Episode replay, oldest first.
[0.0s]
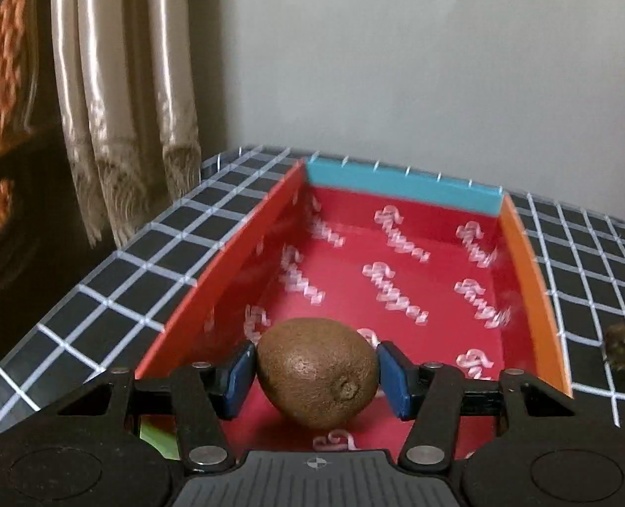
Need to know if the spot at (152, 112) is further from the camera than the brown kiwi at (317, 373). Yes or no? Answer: yes
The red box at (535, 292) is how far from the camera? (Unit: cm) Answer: 17.2
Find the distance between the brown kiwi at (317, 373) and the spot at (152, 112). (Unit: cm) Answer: 48.7
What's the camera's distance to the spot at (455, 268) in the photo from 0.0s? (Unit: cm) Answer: 27.1
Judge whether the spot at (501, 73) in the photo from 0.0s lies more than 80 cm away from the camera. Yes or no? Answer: no
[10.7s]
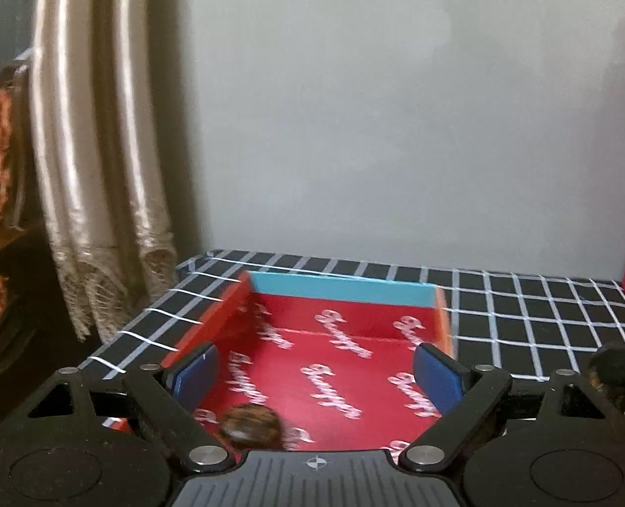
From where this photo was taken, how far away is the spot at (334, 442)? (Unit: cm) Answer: 21.4
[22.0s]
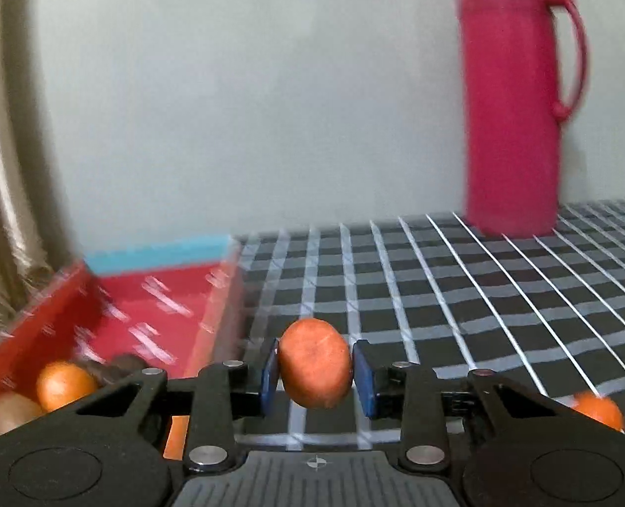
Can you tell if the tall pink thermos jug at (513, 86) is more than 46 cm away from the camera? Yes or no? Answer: no
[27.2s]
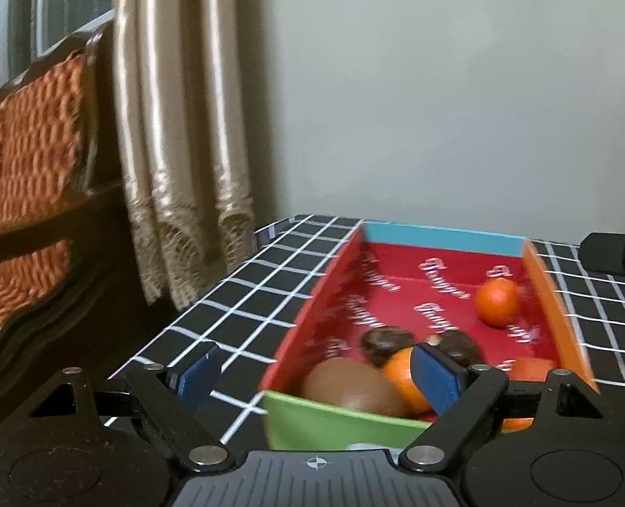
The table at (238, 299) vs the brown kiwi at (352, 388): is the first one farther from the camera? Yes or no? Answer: yes
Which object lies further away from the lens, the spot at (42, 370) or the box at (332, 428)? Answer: spot at (42, 370)
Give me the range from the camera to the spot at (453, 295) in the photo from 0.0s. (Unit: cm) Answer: 24.5
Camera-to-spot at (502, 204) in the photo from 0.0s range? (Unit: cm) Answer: 25.4
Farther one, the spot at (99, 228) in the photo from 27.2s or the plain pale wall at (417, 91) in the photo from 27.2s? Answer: spot at (99, 228) in the photo from 27.2s
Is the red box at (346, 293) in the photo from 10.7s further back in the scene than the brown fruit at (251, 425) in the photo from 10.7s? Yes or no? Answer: yes
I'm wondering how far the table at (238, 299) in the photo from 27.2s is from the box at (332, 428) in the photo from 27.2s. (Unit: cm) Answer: 21.5
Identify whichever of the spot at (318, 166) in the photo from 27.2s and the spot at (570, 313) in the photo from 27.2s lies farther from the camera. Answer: spot at (318, 166) in the photo from 27.2s
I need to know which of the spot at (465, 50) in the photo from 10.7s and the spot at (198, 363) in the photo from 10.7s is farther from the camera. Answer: spot at (465, 50) in the photo from 10.7s
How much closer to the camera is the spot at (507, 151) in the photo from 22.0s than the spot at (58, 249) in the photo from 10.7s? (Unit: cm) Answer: 10.7
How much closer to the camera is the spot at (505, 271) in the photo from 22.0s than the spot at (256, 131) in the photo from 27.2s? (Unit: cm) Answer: 28.0
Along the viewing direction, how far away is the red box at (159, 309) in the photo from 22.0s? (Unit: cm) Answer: 33.2
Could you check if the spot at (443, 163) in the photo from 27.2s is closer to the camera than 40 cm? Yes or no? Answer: no
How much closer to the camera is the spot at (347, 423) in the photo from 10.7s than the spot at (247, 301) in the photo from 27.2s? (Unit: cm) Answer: 11.5
